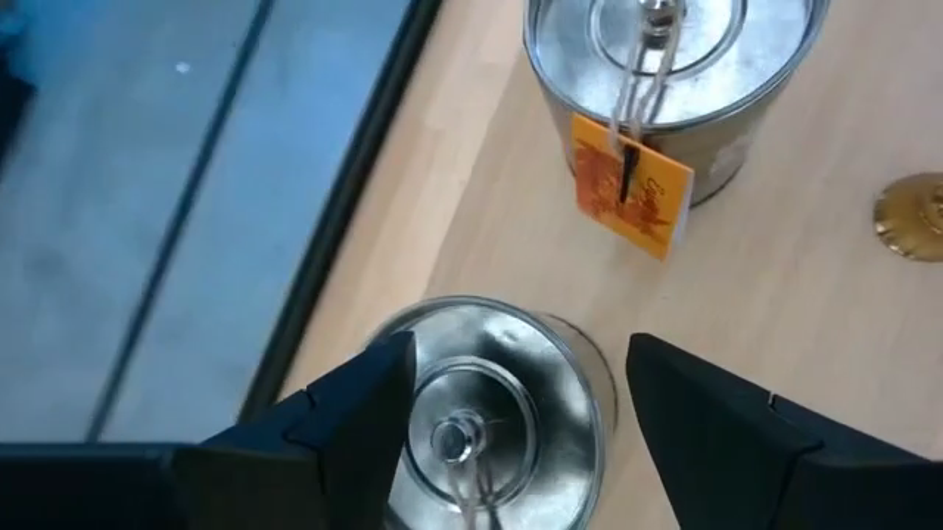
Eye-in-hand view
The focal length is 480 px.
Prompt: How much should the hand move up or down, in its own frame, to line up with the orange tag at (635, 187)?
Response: up 3.1 centimeters

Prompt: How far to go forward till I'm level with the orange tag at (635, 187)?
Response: roughly 4.1 centimeters

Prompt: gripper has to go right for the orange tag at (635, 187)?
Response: yes

